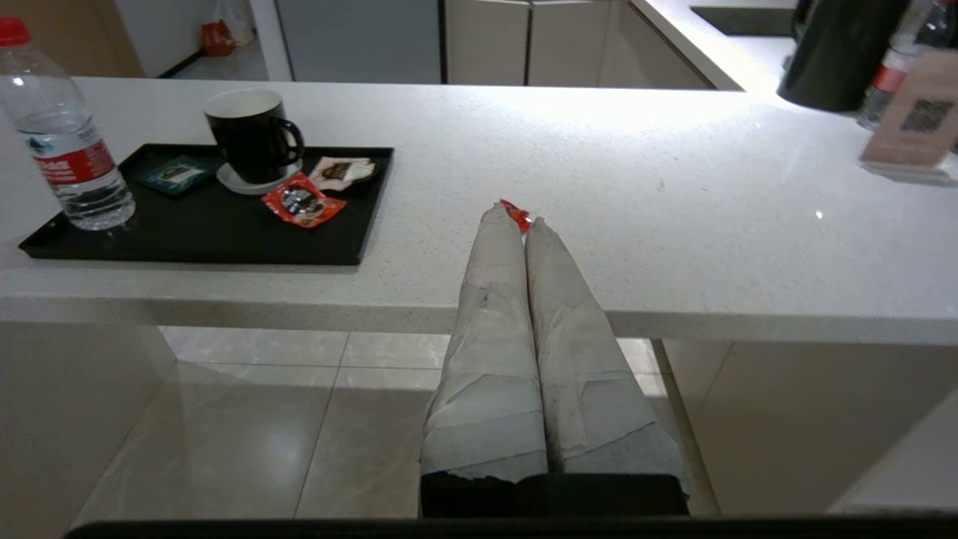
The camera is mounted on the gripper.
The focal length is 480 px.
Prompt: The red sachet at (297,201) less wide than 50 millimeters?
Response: no

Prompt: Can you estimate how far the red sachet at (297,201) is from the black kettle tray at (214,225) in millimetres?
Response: 95

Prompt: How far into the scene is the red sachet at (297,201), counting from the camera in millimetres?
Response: 568

